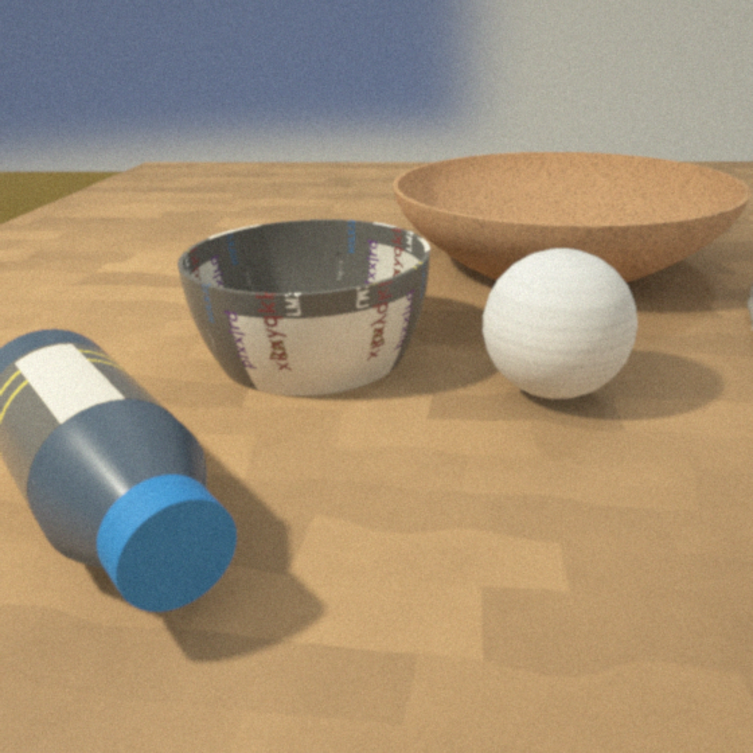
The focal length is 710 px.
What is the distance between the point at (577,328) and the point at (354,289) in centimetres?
About 8 cm.
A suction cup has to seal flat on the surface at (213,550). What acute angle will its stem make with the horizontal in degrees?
About 0 degrees.
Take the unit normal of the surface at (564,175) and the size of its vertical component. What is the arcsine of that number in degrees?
About 34 degrees.
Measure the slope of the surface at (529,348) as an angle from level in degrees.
About 89 degrees.
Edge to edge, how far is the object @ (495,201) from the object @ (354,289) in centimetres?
About 3 cm.
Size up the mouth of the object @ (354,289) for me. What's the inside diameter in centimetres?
About 10 cm.
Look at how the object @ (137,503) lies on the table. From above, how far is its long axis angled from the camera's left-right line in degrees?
About 52 degrees.
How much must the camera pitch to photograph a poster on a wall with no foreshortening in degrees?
About 27 degrees.
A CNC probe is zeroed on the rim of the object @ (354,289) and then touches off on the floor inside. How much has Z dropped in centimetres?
About 4 cm.
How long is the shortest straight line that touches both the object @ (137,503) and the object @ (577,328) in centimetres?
About 11 cm.
